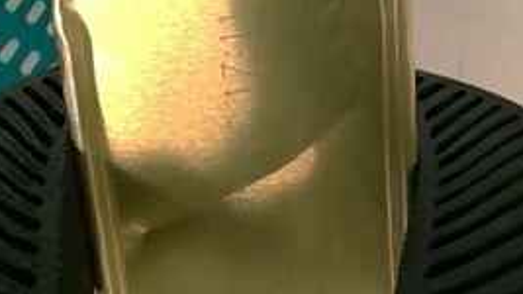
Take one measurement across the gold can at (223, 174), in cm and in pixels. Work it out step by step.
Actual size ~ 4.6 cm
Endpoints: (86, 185), (414, 160)
Apparent size = sqrt((414 - 86)**2 + (185 - 160)**2) = 329 px
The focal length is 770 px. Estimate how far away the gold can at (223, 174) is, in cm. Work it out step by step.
Depth = focal length * actual size / apparent size = 770 * 4.6 / 329 = 10.8 cm
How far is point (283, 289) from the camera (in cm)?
11.0
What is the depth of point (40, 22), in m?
0.596
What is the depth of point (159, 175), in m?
0.106
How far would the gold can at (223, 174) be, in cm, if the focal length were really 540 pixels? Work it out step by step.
Depth = focal length * actual size / apparent size = 540 * 4.6 / 329 = 7.6 cm
